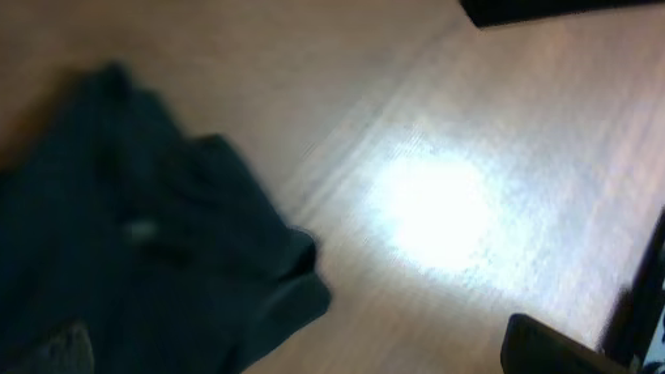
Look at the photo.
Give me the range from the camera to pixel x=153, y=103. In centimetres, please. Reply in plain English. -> The depth of pixel x=153, y=103 is 23.4 centimetres.
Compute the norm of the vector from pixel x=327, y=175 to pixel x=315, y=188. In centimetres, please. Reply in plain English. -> The distance of pixel x=327, y=175 from pixel x=315, y=188 is about 1.2 centimetres.
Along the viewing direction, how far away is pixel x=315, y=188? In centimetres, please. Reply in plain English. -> In this image, the depth of pixel x=315, y=188 is roughly 28.0 centimetres.
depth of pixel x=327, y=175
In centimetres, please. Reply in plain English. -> The z-distance from the camera to pixel x=327, y=175 is 28.4 centimetres.
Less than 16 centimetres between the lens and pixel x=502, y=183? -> nope
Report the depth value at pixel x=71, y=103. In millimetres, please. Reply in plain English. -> Looking through the camera, pixel x=71, y=103 is about 214 millimetres away.
